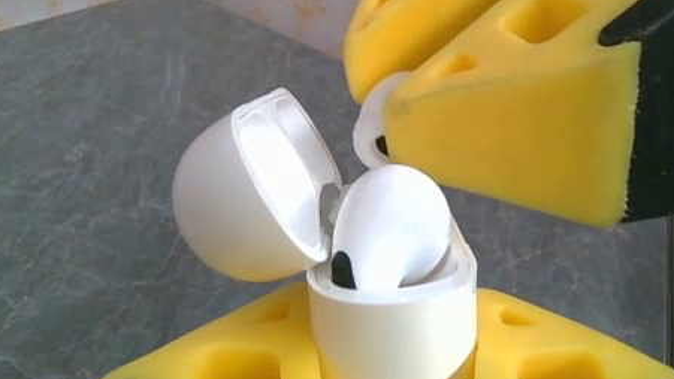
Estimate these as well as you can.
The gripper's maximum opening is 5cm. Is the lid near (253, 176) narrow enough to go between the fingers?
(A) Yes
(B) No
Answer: A
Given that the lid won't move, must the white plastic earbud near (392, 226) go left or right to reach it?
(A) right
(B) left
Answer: B
